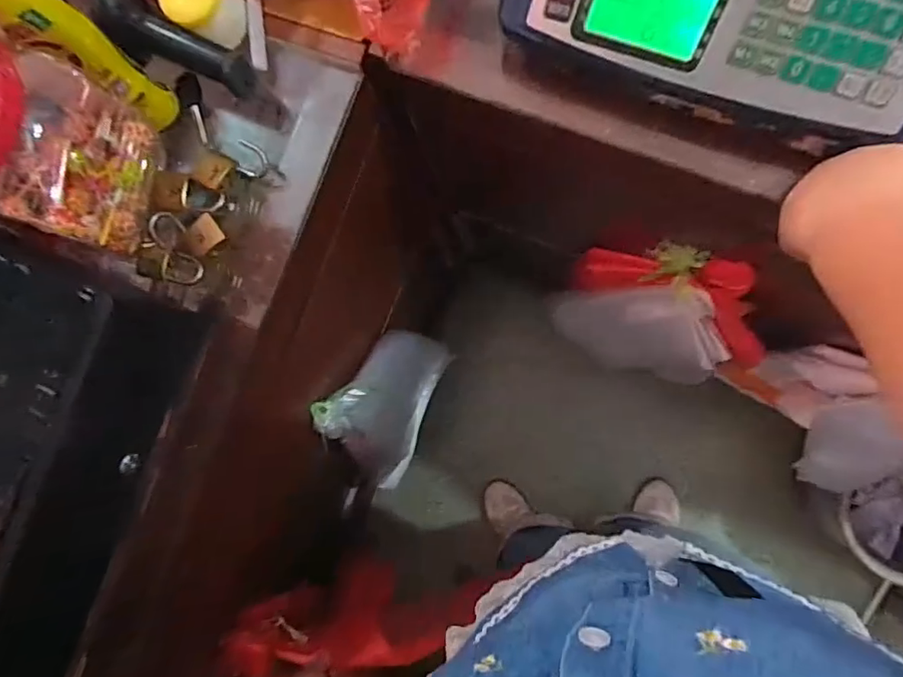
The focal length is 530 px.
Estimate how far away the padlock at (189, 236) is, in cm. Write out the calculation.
Opposite edges: (148, 235), (226, 236)
True span ≈ 7.7 cm
Span in the image = √((226 - 148)² + (236 - 235)²) = 78 px
Distance = focal length × true span / span in the image = 530 × 7.7 / 78 = 52.3 cm
